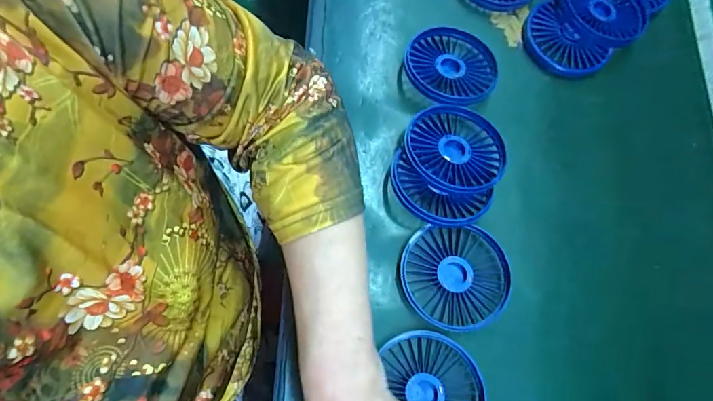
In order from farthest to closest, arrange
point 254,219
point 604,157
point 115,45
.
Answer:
point 254,219, point 604,157, point 115,45

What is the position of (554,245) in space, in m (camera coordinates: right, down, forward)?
(0.177, 0.042, 0.373)

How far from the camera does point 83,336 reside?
197mm

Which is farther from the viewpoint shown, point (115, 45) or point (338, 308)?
point (338, 308)

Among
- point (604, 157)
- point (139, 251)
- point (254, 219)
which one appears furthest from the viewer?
point (254, 219)

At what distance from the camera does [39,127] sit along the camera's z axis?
6.40 inches

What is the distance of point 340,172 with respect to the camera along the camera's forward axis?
0.270 meters

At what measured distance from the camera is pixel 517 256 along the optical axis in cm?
36.4

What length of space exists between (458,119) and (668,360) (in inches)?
10.52

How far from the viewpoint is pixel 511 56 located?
42.4 centimetres

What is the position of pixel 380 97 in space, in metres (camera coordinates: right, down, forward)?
(0.022, -0.097, 0.383)

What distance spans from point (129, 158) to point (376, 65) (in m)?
0.263

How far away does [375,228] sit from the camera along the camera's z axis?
34.6cm

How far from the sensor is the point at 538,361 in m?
0.343

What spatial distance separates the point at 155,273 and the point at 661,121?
47.9 centimetres

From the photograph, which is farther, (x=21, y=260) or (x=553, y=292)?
(x=553, y=292)

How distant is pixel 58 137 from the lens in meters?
0.168

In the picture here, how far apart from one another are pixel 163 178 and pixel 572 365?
34.9 cm

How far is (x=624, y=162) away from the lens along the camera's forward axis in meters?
0.409

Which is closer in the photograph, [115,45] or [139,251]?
[115,45]

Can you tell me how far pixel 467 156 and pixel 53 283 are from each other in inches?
12.07

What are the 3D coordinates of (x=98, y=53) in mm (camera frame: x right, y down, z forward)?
(-119, -68, 178)
